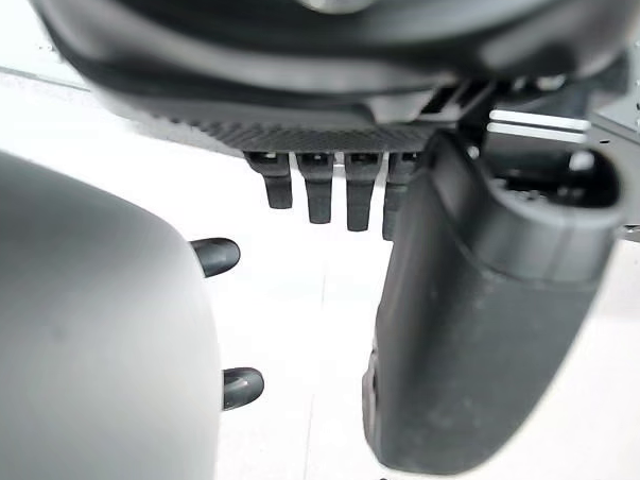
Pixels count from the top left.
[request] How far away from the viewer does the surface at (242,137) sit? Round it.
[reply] approximately 7 cm
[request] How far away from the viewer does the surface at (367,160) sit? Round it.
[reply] approximately 10 cm
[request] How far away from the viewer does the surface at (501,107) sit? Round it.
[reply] approximately 5 cm
